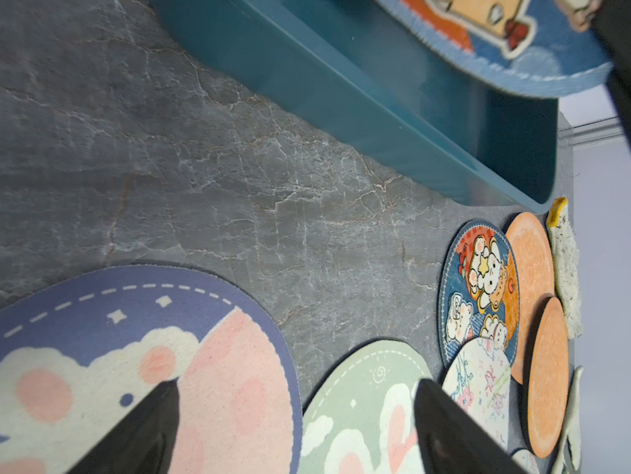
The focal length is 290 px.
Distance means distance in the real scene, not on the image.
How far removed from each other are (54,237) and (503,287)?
16.56 inches

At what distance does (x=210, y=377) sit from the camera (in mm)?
144

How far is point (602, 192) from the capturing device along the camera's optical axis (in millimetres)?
610

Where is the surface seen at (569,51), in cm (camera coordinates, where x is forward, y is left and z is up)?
(12.8, -10.3, 7.2)

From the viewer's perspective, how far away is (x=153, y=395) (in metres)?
0.081

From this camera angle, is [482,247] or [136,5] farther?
[482,247]

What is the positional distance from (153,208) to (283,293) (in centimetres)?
8.7

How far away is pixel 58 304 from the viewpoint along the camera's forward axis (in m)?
0.106

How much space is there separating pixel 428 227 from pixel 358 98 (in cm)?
18.2

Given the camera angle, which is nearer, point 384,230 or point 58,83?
point 58,83

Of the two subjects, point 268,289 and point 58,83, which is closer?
point 58,83

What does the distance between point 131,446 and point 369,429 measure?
19.8cm

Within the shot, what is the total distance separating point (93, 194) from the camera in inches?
4.55

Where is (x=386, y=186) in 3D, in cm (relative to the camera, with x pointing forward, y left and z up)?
(24.1, -5.6, 3.8)

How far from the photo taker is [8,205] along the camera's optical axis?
0.098 metres

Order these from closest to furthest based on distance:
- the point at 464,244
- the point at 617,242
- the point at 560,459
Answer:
the point at 464,244
the point at 560,459
the point at 617,242

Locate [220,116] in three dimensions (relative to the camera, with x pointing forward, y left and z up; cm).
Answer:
(15.3, 5.2, 6.2)

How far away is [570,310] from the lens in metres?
0.541

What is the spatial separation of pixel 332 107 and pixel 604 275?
70.2cm

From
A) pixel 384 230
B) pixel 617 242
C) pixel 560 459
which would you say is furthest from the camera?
pixel 617 242

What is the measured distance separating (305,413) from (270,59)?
18.7 cm

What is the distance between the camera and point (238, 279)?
158mm

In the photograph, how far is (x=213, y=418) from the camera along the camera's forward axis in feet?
0.478
